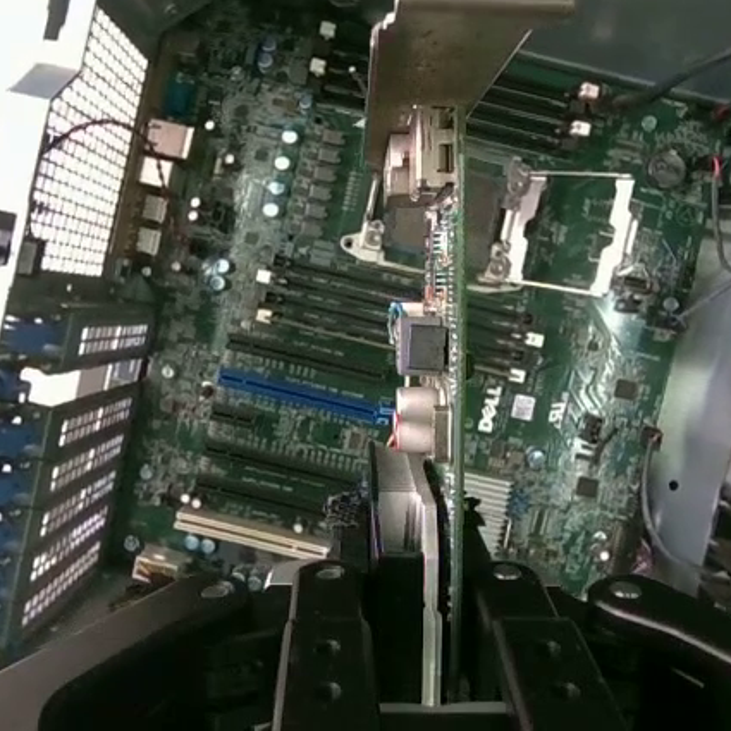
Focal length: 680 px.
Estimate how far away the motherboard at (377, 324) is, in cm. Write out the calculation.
Real size ≈ 30.3 cm
Opposite edges: (121, 272), (664, 382)
Size in the image = √((664 − 121)² + (382 − 272)²) = 554 px
Distance = focal length × real size ÷ size in the image = 680 × 30.3 ÷ 554 = 37.2 cm
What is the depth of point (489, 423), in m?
0.378
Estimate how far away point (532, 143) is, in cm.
37.1
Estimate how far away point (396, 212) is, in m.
0.372
